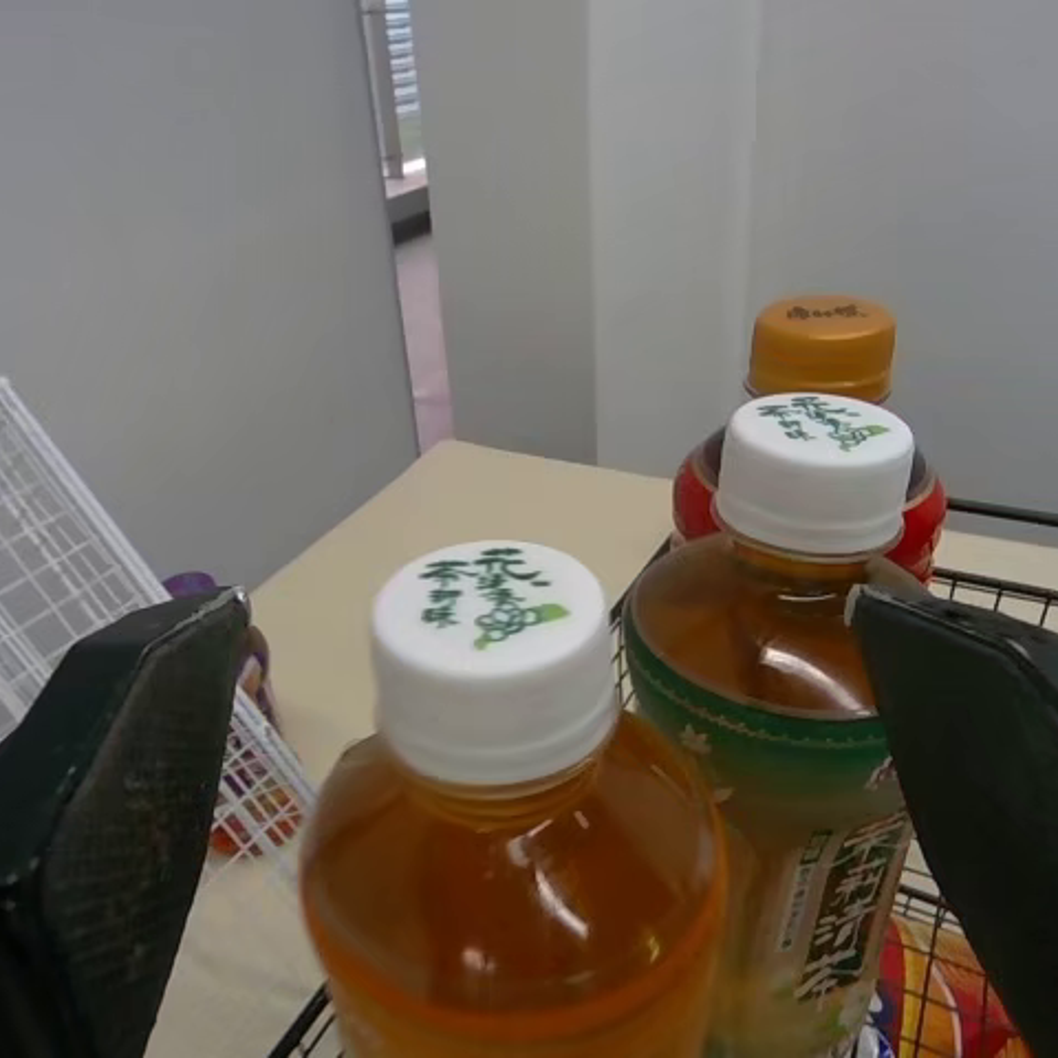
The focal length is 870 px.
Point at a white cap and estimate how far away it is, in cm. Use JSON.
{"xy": [490, 638], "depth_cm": 9.2}
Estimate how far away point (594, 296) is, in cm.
78.7
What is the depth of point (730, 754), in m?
0.141
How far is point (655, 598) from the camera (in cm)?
15.7
